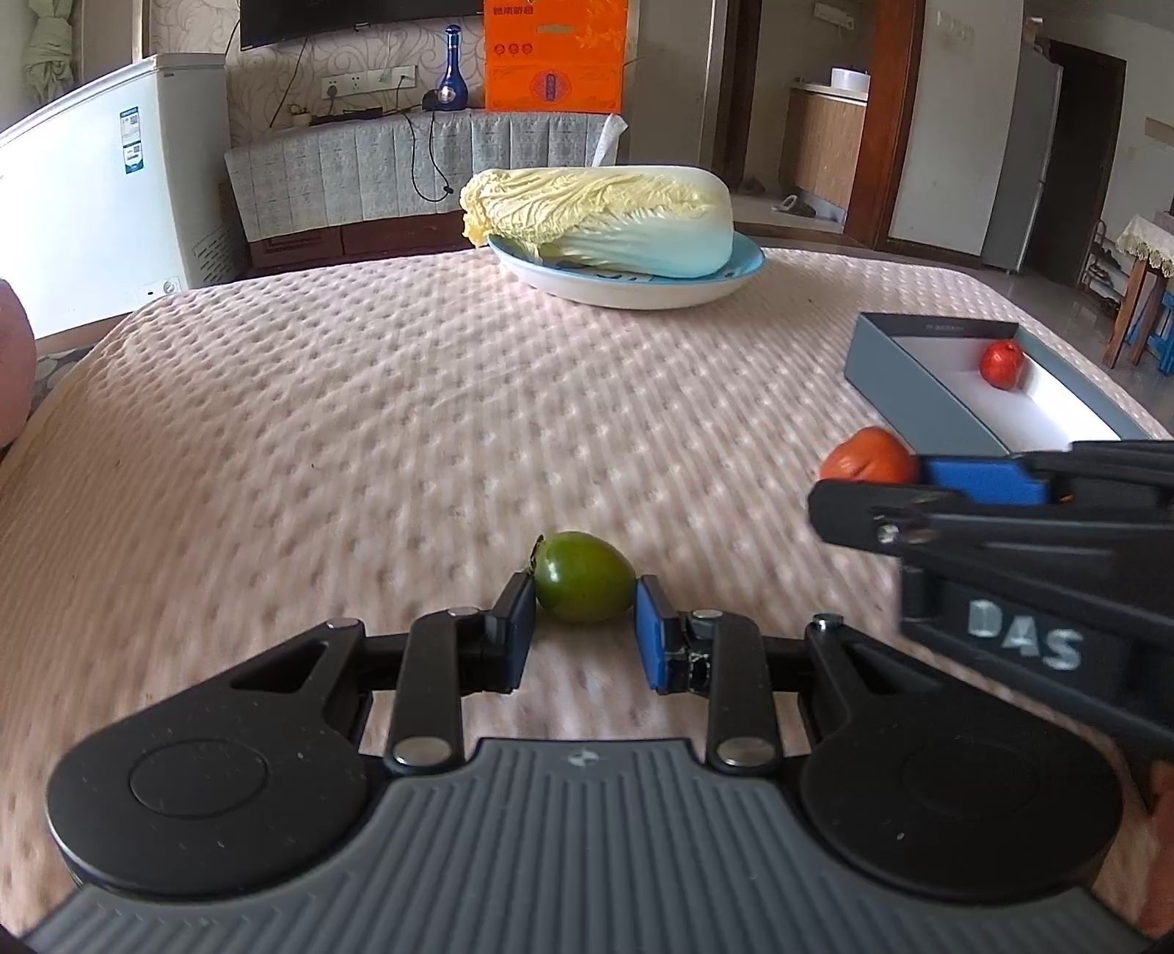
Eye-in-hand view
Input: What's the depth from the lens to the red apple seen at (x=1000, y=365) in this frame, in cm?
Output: About 29.1 centimetres
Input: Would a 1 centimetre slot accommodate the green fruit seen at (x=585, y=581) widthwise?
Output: No
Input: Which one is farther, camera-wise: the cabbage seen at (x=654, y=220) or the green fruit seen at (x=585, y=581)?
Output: The cabbage
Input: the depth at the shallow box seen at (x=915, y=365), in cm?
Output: About 23.5 centimetres
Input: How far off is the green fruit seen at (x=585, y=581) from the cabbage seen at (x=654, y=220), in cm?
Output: About 27.6 centimetres
